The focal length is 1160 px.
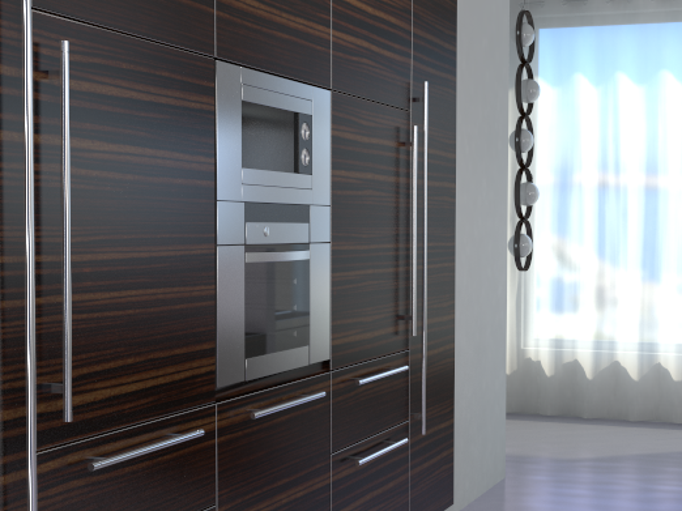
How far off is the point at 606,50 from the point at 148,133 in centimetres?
586

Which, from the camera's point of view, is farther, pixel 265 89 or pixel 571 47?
pixel 571 47

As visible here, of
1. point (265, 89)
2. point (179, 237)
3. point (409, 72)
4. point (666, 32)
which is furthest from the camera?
point (666, 32)

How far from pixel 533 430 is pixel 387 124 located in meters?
3.95

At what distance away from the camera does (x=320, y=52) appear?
13.3 ft

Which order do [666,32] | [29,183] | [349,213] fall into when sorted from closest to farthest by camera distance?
[29,183] < [349,213] < [666,32]

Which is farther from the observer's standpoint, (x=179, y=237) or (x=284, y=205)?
(x=284, y=205)

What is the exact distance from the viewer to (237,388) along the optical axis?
11.8 ft

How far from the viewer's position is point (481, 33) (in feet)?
19.5

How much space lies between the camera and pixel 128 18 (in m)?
3.02

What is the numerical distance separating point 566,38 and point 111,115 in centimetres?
604

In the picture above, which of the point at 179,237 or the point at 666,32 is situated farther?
the point at 666,32

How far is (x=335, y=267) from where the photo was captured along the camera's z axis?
4.19 m

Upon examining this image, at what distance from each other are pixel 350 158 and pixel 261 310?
0.86 meters

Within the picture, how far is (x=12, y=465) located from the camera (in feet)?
8.64

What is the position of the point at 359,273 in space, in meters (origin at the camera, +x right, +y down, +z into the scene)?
(0.07, 0.07, 4.39)

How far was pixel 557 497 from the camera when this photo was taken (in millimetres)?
5992

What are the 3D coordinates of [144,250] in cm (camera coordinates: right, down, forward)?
(-51, -1, 309)

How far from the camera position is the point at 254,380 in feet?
12.1

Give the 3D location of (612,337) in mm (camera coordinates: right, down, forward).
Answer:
(1988, 604, 8354)

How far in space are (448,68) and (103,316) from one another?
9.15ft

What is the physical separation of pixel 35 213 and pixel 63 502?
2.24 ft

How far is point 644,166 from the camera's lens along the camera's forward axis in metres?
8.17
